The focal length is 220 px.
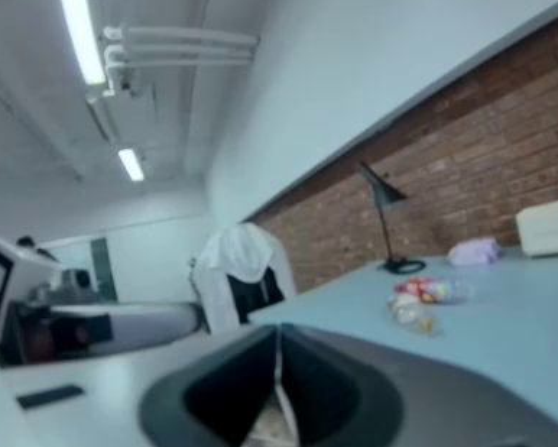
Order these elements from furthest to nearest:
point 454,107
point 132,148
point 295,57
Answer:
point 132,148, point 295,57, point 454,107

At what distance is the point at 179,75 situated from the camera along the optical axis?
2.18 m

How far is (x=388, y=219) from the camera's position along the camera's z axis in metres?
1.08

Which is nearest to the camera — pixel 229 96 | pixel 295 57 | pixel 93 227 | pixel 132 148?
pixel 295 57

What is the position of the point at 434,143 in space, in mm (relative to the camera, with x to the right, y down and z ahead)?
(661, -334, 775)

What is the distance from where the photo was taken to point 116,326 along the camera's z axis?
0.366 feet

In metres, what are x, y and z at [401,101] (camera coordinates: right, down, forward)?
(0.495, -0.489, 0.740)

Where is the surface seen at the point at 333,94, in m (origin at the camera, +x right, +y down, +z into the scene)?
(0.292, -0.691, 1.044)

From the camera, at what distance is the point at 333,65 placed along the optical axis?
98.3 centimetres

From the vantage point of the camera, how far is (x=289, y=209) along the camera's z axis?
197.5 cm

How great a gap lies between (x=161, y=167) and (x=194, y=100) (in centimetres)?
226.4

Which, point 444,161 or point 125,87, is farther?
point 125,87

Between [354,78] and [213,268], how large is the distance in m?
1.16

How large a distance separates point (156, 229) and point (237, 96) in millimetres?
3563

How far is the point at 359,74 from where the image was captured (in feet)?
2.85

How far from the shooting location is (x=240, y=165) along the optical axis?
251.1 centimetres

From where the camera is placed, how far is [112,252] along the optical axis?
4.02 m

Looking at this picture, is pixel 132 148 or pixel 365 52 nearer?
pixel 365 52

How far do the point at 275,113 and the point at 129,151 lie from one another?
2.52 meters

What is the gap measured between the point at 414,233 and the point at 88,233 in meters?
5.60

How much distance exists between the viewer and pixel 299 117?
1346mm

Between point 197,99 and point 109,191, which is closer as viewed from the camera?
point 197,99

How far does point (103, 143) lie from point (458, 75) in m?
4.49
